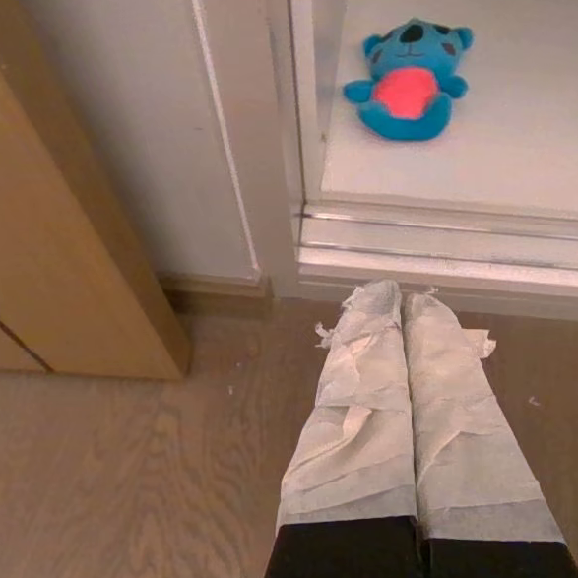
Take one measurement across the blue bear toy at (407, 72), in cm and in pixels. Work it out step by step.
Real size ≈ 15.3 cm
Opposite edges: (395, 139), (418, 19)
Apparent size = √((418 - 395)² + (139 - 19)²) = 122 px
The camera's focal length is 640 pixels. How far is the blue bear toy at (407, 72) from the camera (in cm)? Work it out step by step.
Depth = focal length × real size / apparent size = 640 × 15.3 / 122 = 80.3 cm
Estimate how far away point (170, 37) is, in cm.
43.8
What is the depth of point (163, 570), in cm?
65.6
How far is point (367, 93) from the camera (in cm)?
77.7
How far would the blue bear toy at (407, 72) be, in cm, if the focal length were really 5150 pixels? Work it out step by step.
Depth = focal length × real size / apparent size = 5150 × 15.3 / 122 = 645.9 cm
